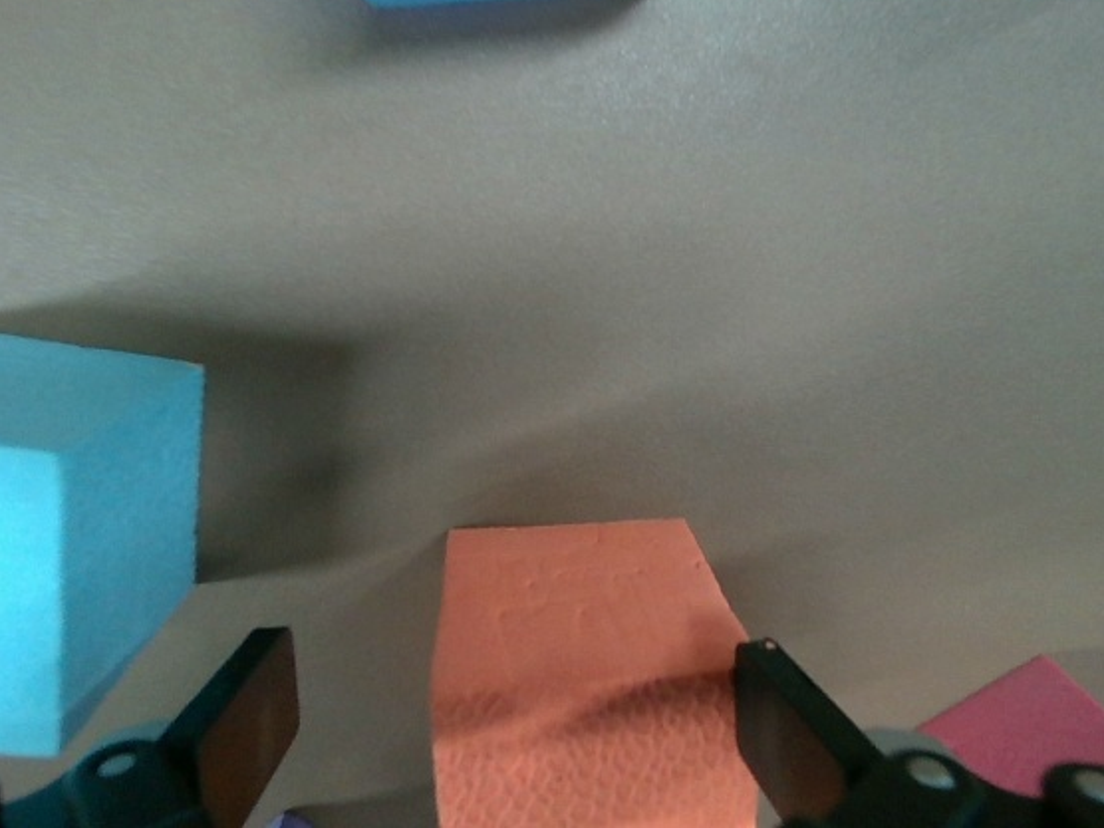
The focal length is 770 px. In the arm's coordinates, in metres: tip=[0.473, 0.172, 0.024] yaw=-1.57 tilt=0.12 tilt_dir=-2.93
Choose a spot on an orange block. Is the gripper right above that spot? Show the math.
Orange block: pixel (578, 660)
Spot straight below the gripper: (522, 634)
Gap right in the picture ≈ 0.011 m
Gap up in the picture ≈ 0.010 m, ignoring height (the point only appears below the landing spot because of the viewpoint)
Picture right, in the arm's axes = (cos(yaw), sin(yaw)) = (cos(-1.57), sin(-1.57)) = (0.001, -1.000)
Picture up, in the arm's axes = (-sin(yaw), cos(yaw)) = (1.000, 0.001)
Move = gap right · picture right + gap up · picture up = 0.011 · (0.001, -1.000) + 0.010 · (1.000, 0.001) = (0.010, -0.011) m
Target = tip + move = (0.473, 0.172) + (0.010, -0.011) = (0.483, 0.161) m
Length of the move = √(0.010² + (-0.011)²) = 0.015 m
Lined up (within 0.02 m)? 0.015 < 0.02, so yes
